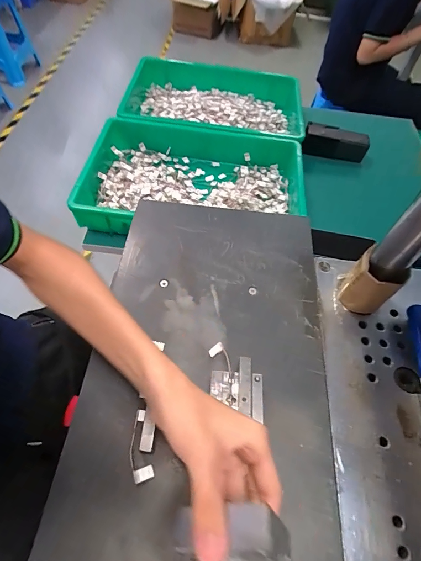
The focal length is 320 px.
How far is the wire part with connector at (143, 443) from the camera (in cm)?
35.6
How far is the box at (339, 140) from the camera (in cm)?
80.8
